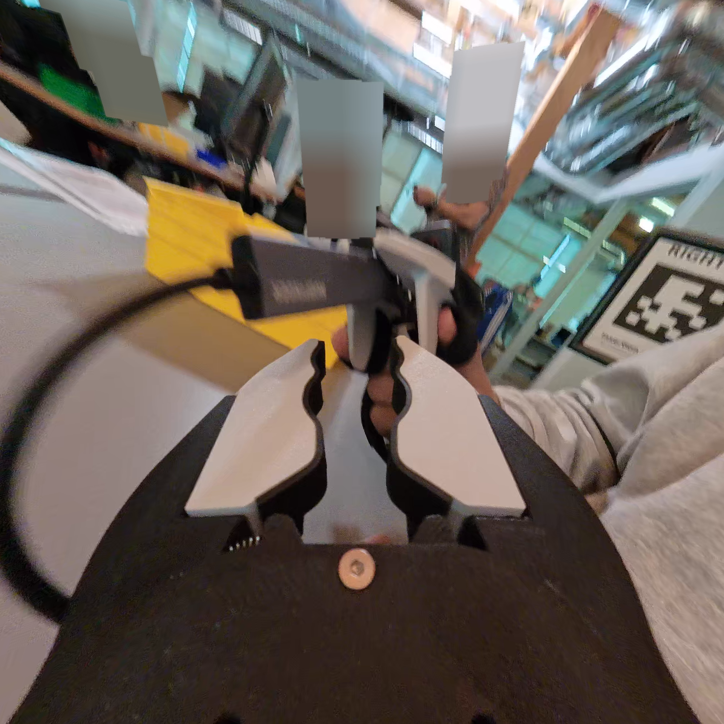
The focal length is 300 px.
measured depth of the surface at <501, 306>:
2077 millimetres.
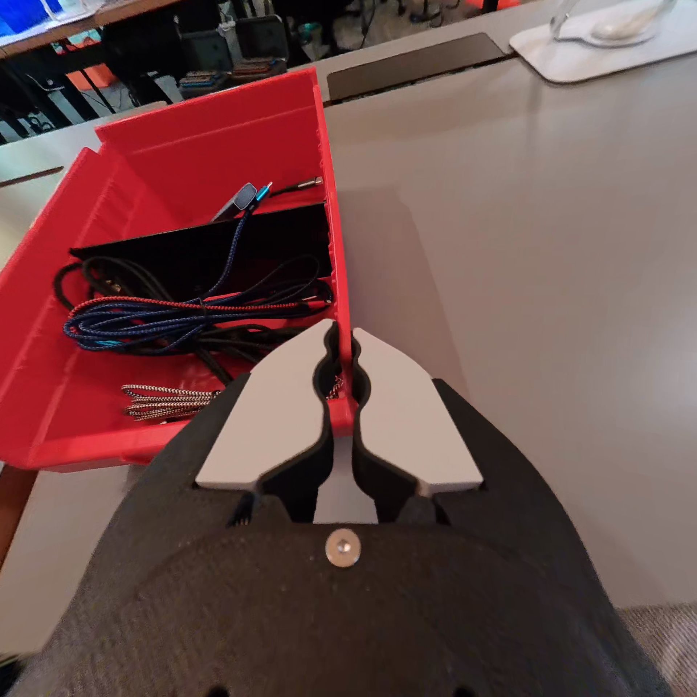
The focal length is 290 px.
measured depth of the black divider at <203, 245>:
222 millimetres.
